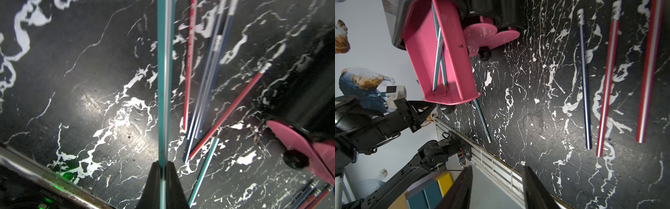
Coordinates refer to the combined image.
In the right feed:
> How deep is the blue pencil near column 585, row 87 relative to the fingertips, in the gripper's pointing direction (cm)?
10.2 cm along the approach axis.
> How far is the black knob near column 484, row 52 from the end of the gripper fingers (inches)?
It measures 9.0 in.
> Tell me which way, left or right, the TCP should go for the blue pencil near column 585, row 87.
Easy: right.
